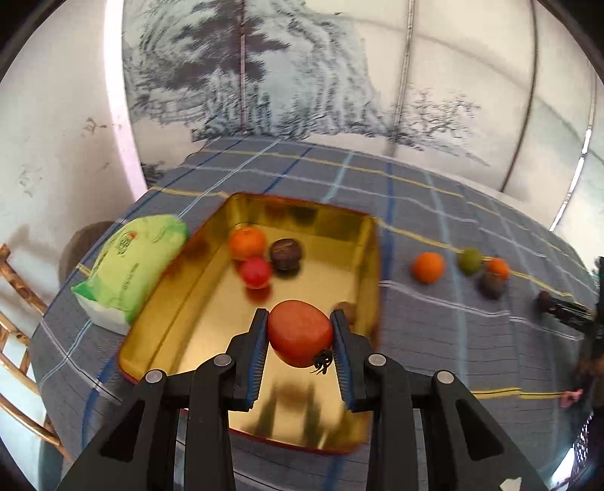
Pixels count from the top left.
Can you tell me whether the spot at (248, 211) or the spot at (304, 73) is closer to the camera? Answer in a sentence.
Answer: Looking at the spot at (248, 211) and the spot at (304, 73), what sits nearer the lens is the spot at (248, 211).
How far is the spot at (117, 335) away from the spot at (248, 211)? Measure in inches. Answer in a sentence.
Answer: Measured point to point, the spot at (117, 335) and the spot at (248, 211) are 8.6 inches apart.
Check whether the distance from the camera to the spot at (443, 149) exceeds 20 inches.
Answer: Yes.
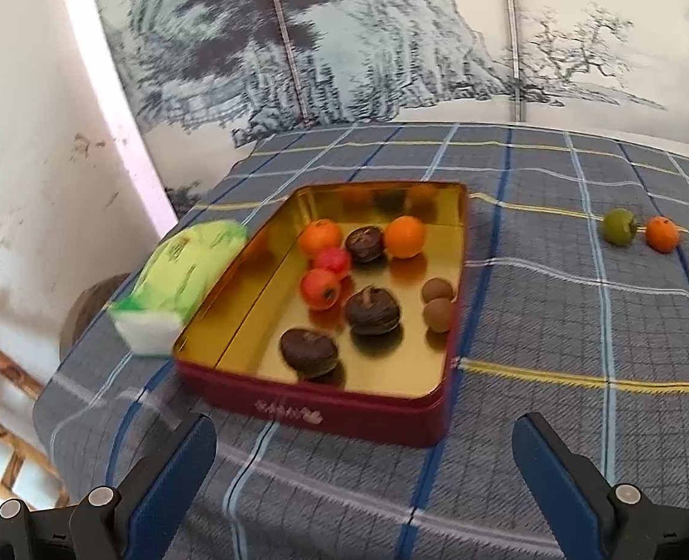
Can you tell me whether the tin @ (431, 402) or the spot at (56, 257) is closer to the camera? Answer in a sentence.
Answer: Looking at the tin @ (431, 402) and the spot at (56, 257), what sits nearer the lens is the tin @ (431, 402).
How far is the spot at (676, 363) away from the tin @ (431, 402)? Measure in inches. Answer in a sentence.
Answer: Measured point to point, the spot at (676, 363) and the tin @ (431, 402) are 7.7 inches apart.
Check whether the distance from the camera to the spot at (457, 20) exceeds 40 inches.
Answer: No.
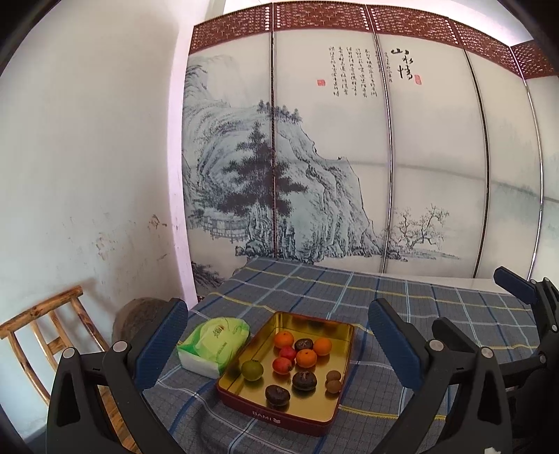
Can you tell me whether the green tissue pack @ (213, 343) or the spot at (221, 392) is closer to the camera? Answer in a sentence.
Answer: Looking at the green tissue pack @ (213, 343) and the spot at (221, 392), what sits nearer the lens is the spot at (221, 392).
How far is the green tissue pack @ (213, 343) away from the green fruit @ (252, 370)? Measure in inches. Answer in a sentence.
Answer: Measured point to point, the green tissue pack @ (213, 343) and the green fruit @ (252, 370) are 3.2 inches apart.
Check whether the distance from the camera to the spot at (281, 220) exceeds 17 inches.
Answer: Yes.
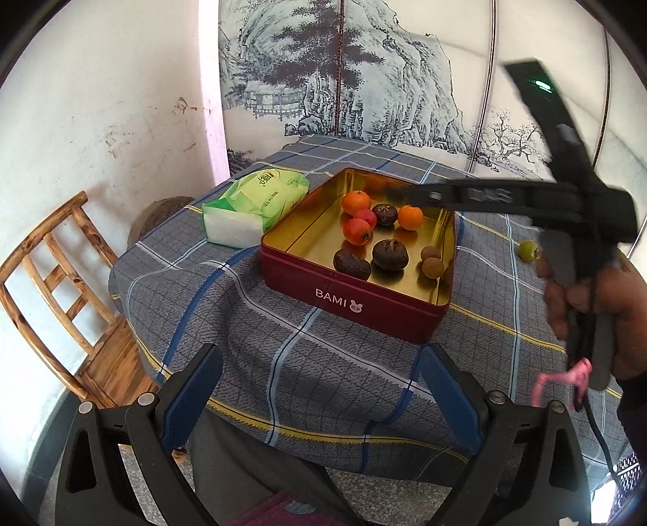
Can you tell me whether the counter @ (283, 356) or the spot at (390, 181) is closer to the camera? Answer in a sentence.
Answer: Looking at the counter @ (283, 356) and the spot at (390, 181), what sits nearer the lens is the counter @ (283, 356).
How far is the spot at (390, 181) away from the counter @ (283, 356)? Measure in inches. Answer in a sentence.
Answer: Measured point to point, the spot at (390, 181) and the counter @ (283, 356) are 11.8 inches apart.
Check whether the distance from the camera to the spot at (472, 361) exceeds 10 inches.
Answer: No.
